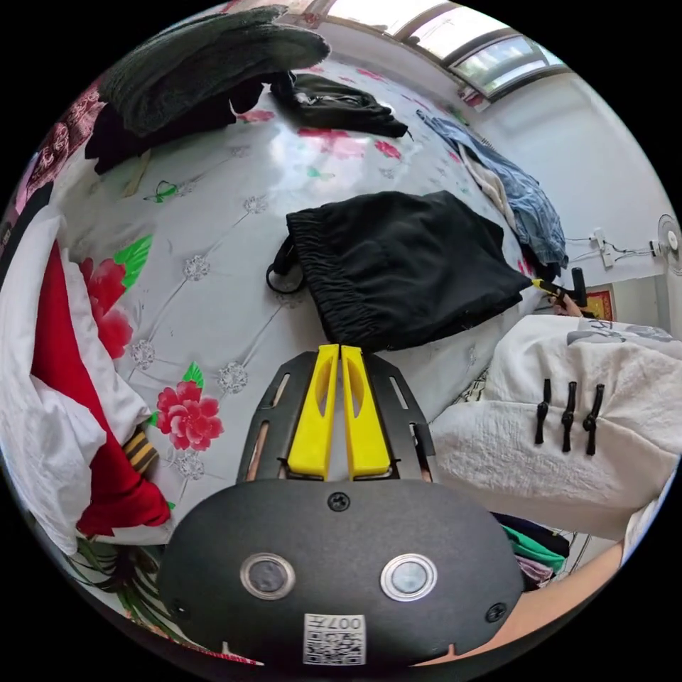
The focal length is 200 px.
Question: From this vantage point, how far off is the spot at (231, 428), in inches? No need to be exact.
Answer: 7

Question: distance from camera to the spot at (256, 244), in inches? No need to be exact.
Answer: 8

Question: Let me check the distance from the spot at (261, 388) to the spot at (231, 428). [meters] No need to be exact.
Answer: 0.06

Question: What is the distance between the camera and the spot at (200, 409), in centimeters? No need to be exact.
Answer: 17

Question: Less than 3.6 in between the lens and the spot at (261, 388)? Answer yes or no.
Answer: No.

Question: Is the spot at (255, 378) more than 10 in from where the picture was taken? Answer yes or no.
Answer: No.

